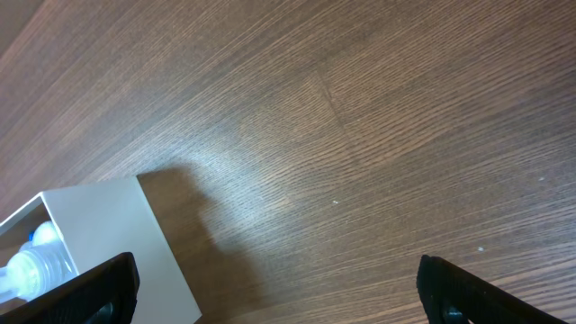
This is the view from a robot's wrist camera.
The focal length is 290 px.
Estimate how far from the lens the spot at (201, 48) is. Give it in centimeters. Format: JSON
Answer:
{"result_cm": 30.5}
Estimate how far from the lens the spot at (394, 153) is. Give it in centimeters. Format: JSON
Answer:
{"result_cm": 24.8}
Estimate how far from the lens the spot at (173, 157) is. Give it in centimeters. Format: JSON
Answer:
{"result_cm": 33.0}
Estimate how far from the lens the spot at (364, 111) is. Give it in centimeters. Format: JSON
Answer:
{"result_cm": 25.3}
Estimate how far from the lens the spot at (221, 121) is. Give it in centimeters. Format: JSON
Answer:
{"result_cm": 30.4}
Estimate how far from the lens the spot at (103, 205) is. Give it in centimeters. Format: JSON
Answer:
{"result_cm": 30.0}
